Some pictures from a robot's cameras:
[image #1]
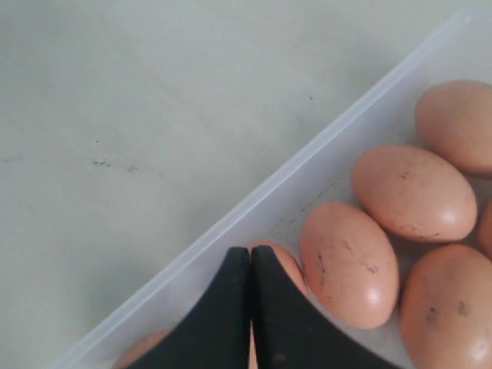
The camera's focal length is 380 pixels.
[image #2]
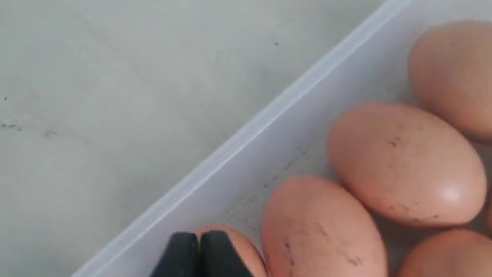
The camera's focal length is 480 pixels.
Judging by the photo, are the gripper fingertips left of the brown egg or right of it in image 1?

Left.

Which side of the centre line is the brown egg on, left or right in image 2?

Right.

